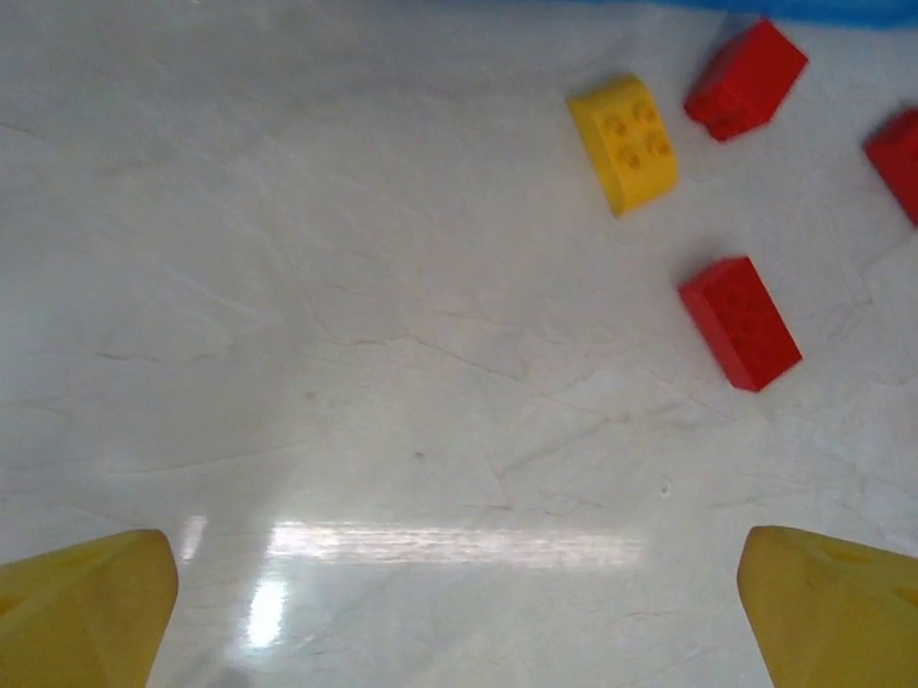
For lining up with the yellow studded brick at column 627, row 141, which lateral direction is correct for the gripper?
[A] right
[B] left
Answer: [A]
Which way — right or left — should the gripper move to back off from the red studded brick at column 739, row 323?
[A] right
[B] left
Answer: [B]
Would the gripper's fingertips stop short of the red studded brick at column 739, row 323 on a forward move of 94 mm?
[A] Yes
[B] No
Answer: [A]
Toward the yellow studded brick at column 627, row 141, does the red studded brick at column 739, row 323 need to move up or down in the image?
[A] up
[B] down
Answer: [A]
